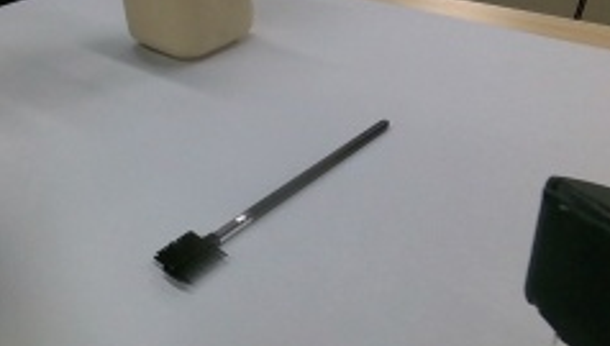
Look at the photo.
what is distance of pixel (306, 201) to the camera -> Roughly 0.277m.
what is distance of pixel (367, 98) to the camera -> Roughly 0.361m.
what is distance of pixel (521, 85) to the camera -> Roughly 0.373m.
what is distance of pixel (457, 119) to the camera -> Roughly 0.340m.
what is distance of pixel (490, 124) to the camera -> Roughly 0.335m.
